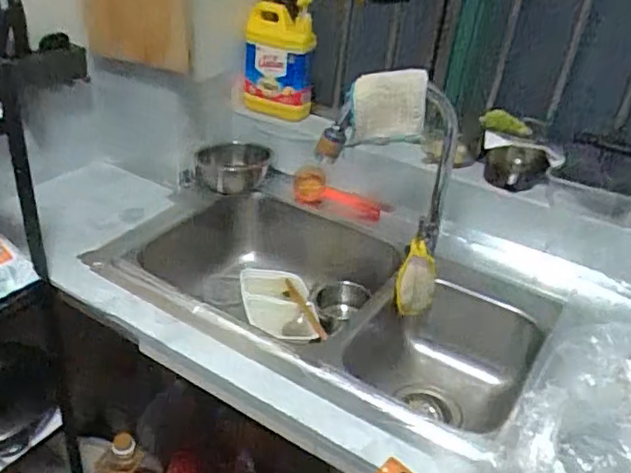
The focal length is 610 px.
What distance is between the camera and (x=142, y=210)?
1.255 m

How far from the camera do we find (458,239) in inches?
47.50

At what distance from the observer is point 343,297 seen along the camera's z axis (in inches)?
49.05

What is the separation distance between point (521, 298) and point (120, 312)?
657 mm

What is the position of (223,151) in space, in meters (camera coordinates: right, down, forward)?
(-0.202, -0.184, 1.324)

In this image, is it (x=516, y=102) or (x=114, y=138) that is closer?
(x=516, y=102)

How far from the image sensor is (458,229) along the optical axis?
3.927ft

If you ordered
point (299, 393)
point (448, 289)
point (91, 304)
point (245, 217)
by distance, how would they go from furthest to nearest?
point (245, 217) > point (448, 289) > point (91, 304) > point (299, 393)

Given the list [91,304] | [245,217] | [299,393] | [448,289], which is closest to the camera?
[299,393]

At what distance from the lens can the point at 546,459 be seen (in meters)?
0.668

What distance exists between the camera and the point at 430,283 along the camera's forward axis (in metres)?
1.075

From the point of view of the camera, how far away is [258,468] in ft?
4.522

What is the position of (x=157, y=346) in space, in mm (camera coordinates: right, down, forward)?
(-247, 172, 928)

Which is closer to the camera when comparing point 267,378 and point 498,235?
point 267,378

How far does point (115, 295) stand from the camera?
1.015 metres

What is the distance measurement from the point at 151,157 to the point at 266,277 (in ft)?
1.221

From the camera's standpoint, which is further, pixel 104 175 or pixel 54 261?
pixel 104 175

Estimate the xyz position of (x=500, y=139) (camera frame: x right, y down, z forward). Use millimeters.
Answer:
(310, -164, 1104)

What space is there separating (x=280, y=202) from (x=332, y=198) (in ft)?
0.355

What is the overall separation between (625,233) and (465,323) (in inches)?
11.23

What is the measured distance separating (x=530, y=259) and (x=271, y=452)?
690 mm

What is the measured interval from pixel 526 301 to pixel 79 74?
101.1 cm

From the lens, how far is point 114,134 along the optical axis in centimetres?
136.3
